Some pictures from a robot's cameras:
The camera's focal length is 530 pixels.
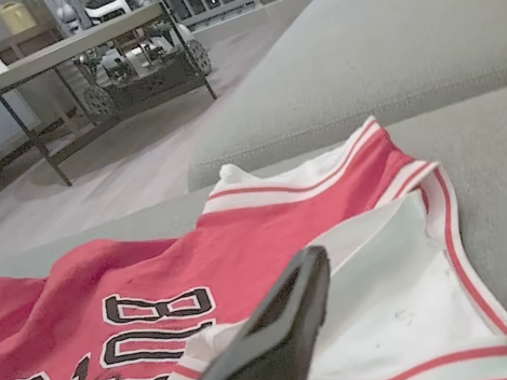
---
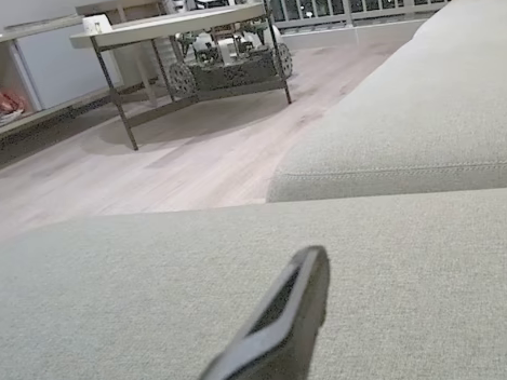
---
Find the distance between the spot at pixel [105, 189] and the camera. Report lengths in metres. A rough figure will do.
roughly 1.95 meters

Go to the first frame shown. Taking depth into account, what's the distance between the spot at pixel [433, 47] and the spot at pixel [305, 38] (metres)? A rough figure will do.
roughly 0.37 meters

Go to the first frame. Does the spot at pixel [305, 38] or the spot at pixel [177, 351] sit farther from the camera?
the spot at pixel [305, 38]

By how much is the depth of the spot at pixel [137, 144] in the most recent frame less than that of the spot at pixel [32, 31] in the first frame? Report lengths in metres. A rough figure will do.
0.62 meters

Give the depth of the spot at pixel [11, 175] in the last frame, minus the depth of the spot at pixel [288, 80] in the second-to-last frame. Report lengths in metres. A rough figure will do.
1.63 meters

